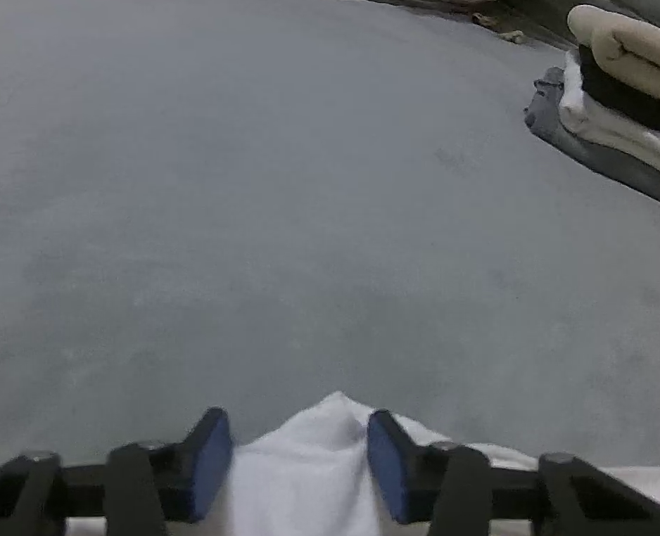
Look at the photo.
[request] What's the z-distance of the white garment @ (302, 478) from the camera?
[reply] ~146 mm
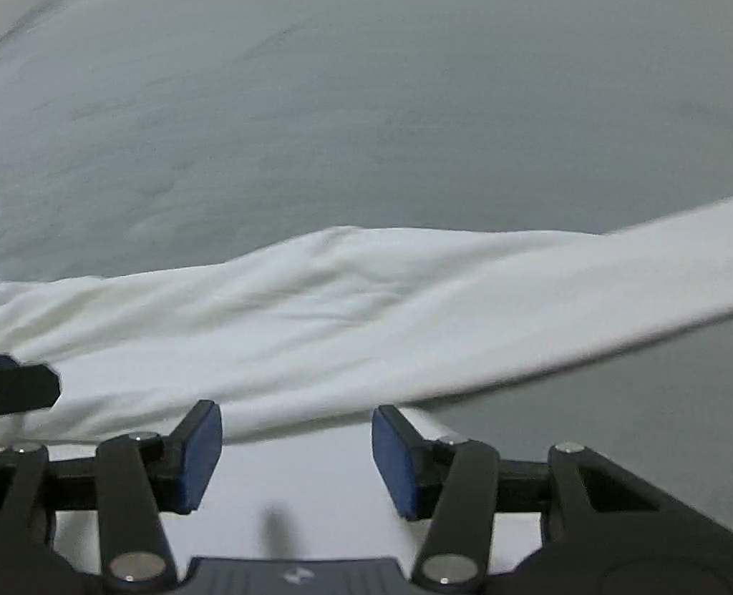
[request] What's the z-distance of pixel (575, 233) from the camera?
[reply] ~234 mm
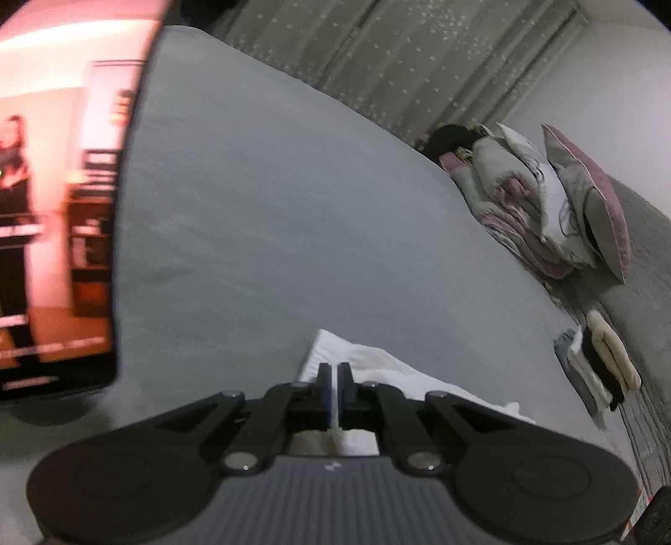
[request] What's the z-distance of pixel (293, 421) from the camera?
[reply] ~92 mm
